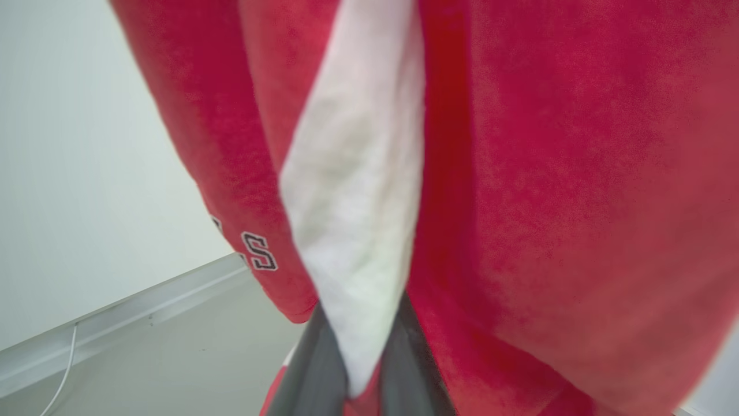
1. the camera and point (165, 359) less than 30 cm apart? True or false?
False
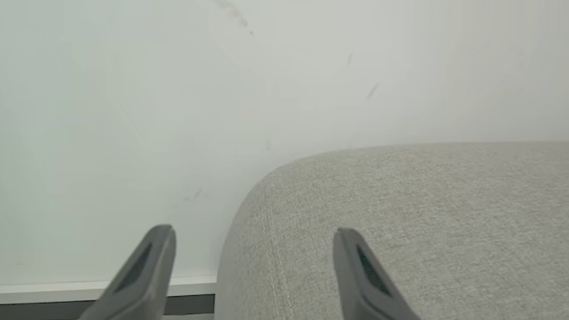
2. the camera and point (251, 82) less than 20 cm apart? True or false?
False
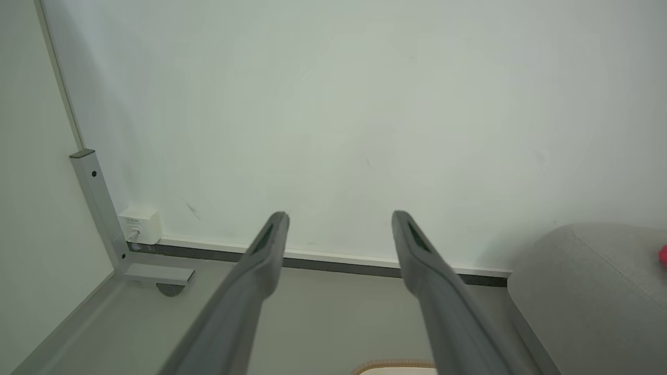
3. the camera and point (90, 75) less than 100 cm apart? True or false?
True
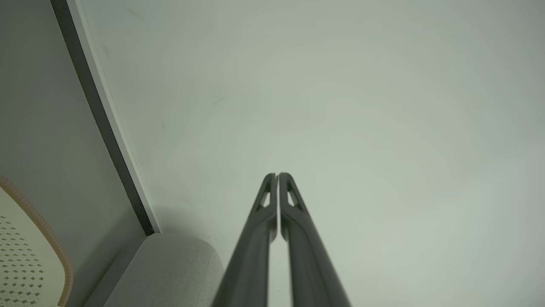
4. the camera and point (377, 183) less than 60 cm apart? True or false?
False
